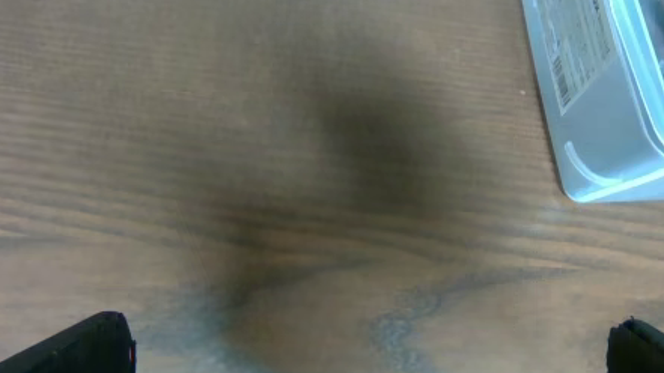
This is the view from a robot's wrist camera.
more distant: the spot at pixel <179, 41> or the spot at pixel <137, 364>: spot at pixel <179, 41>
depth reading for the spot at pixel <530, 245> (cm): 24.1
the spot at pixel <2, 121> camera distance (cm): 25.5
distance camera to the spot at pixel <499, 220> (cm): 24.5
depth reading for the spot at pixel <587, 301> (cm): 23.3
